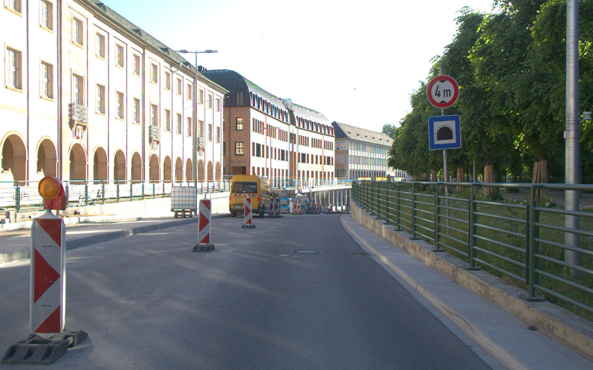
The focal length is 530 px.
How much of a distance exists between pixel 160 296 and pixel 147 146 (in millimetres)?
42436

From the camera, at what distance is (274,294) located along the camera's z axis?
749 cm

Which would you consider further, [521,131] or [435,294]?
[521,131]

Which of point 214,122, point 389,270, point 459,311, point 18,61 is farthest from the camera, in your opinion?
point 214,122

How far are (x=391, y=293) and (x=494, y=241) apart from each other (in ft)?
5.33

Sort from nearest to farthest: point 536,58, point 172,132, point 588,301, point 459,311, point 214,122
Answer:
point 588,301
point 459,311
point 536,58
point 172,132
point 214,122

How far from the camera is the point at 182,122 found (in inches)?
2259

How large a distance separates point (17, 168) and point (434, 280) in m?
28.1

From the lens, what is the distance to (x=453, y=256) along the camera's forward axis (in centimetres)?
896

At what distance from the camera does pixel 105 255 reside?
11.2m

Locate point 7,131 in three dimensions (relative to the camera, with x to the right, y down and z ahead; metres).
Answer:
(-15.28, -2.68, 27.88)

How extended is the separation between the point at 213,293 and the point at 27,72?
27169 millimetres

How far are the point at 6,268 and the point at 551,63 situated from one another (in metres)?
17.1

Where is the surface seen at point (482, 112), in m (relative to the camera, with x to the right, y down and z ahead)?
(7.95, -2.93, 22.42)

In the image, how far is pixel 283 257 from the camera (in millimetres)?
11695

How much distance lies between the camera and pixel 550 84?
53.9 feet

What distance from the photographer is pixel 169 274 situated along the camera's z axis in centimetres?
906

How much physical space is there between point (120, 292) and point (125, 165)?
3825 cm

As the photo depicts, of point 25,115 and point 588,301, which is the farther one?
point 25,115

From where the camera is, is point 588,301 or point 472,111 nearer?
point 588,301

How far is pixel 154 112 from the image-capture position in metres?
50.1

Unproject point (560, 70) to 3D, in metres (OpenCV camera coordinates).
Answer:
(8.82, -3.64, 17.48)

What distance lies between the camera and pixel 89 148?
37045 mm
